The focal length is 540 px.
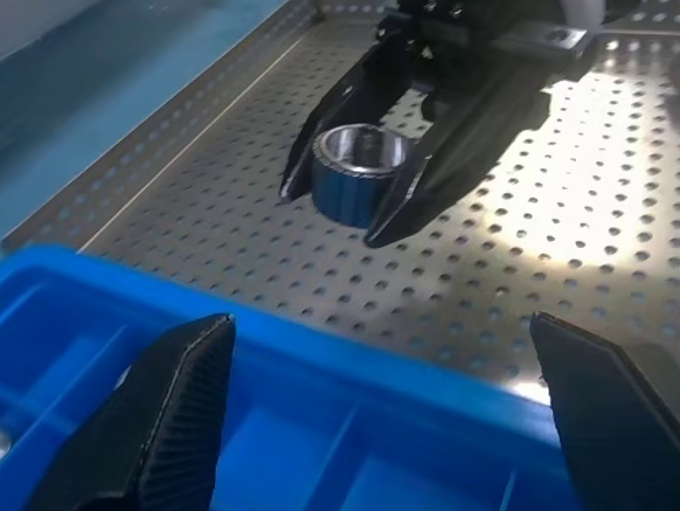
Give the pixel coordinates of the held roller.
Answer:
(359, 163)

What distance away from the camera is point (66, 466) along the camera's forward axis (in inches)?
2.39

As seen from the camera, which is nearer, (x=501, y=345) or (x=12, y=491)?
(x=12, y=491)

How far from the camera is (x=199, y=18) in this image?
1.972 ft

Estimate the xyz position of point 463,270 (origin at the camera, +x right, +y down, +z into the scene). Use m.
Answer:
(0.065, 0.008, 0.284)

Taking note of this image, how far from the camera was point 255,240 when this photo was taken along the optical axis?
328 millimetres

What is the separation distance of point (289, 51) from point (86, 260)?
34.3 centimetres

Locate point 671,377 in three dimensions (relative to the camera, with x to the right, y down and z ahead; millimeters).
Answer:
(45, 17, 73)

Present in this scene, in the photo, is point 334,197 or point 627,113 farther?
point 627,113

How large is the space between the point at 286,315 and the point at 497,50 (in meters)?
0.160

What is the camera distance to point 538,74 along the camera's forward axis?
0.582ft

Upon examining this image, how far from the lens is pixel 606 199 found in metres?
0.309

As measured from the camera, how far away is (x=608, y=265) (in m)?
0.274

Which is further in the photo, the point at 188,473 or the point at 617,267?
the point at 617,267

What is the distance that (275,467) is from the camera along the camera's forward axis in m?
0.203

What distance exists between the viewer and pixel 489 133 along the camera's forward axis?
0.171 metres

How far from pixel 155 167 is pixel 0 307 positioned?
0.180m

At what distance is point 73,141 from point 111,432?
0.443m
